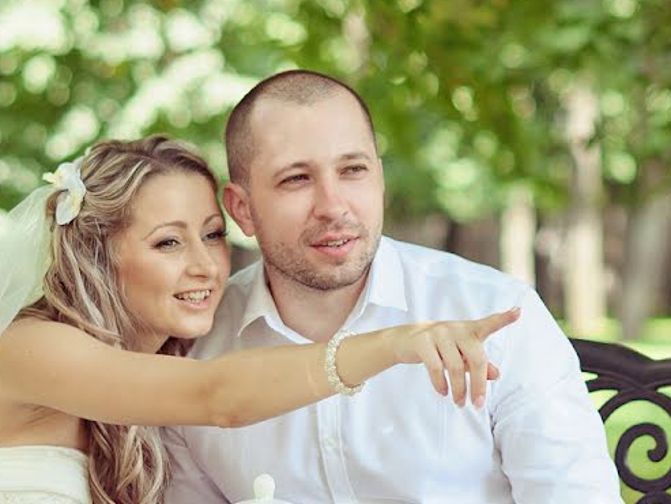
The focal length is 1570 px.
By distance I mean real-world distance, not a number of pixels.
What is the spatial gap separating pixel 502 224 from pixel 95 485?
3423 centimetres

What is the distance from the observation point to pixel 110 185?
4074mm

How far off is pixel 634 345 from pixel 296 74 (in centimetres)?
2257

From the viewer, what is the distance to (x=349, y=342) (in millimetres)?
3073

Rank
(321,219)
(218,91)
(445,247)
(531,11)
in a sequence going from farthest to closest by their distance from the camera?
(445,247), (218,91), (531,11), (321,219)

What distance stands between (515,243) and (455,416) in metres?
25.9

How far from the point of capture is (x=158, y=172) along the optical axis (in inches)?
161

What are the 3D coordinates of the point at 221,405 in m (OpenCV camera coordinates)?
(-0.24, 0.32, 3.33)

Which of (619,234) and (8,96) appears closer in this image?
(8,96)

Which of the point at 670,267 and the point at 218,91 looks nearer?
the point at 218,91

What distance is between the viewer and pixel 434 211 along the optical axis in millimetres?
30203

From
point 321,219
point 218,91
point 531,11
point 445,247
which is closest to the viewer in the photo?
point 321,219

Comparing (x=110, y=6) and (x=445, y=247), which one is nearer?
(x=110, y=6)

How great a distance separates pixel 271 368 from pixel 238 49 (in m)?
12.1

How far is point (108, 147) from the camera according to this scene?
168 inches

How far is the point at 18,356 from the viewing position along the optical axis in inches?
152

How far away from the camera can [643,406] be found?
761 inches

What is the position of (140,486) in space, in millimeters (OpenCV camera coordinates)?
(-486, 586, 3908)

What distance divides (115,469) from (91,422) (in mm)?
153

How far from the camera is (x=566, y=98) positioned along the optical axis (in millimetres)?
22424

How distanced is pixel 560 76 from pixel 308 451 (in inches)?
389

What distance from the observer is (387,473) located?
396 cm

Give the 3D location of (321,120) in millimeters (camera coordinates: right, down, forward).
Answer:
(-34, -328, 3934)
